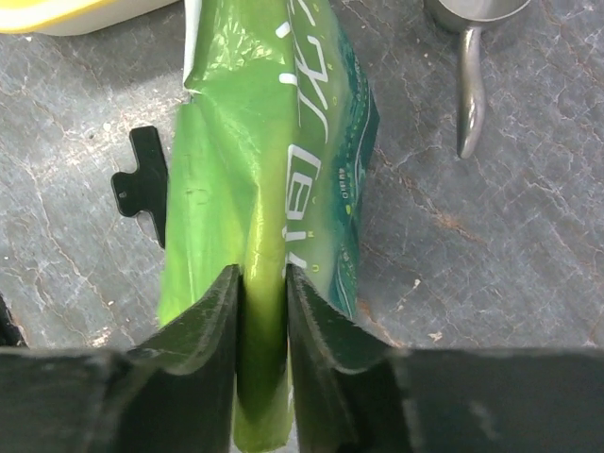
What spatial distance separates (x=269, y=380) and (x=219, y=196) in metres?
0.07

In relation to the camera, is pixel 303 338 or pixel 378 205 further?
pixel 378 205

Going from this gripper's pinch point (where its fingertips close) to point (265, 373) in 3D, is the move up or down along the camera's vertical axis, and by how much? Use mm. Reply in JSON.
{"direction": "down", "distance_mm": 26}

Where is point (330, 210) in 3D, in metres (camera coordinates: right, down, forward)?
(0.013, -0.007, 0.186)

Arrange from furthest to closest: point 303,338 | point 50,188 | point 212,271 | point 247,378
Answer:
point 50,188
point 212,271
point 247,378
point 303,338

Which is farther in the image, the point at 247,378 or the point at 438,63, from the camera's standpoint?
the point at 438,63

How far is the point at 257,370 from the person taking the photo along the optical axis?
0.398 ft

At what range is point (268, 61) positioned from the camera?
0.421ft

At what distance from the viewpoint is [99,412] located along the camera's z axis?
3.1 cm

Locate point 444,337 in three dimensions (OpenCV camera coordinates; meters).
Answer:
(0.118, 0.093, 0.350)

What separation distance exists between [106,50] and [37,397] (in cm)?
36.3

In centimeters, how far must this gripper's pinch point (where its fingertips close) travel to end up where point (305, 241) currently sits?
2.3

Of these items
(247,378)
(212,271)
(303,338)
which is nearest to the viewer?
(303,338)

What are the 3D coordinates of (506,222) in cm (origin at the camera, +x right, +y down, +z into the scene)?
(16.7, -0.3, 34.7)

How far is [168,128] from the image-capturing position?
0.33 metres

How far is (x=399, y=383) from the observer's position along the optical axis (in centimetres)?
3.3

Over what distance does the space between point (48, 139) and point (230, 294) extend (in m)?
0.30

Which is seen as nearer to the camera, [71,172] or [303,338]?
[303,338]

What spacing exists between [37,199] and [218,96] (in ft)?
0.92

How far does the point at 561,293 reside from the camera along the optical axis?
0.35m

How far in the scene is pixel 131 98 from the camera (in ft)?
1.07

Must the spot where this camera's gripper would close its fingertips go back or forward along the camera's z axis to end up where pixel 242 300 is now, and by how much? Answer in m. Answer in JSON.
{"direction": "back", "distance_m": 0.025}

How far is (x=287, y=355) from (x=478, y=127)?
0.24 m

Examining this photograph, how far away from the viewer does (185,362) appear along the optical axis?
6.6 centimetres

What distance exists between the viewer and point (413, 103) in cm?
33.9

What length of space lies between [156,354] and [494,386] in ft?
0.19

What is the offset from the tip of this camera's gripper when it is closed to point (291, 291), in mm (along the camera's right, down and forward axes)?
(11, 1, -31)
